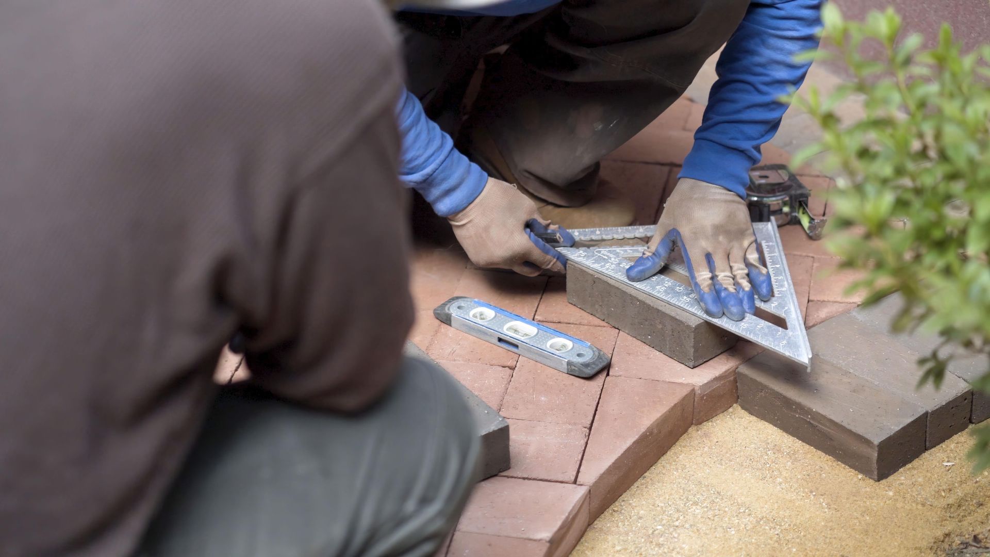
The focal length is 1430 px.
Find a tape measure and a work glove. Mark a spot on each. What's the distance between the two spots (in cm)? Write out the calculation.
Tape measure: pixel (781, 199), depth: about 153.9 cm
Work glove: pixel (709, 249), depth: about 139.8 cm
Offset in the image plane: about 11.4 cm
Depth offset = 153.9 - 139.8 = 14.1 cm
Straight-line distance = sqrt(offset in the image plane^2 + depth offset^2) = sqrt(11.4^2 + 14.1^2) = 18.1 cm
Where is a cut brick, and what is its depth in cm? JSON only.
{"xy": [835, 412], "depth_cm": 129.9}
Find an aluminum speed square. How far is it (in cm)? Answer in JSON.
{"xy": [685, 294], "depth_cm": 137.4}
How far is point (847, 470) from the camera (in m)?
1.306
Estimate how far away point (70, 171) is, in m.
0.825
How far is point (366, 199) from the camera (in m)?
0.876
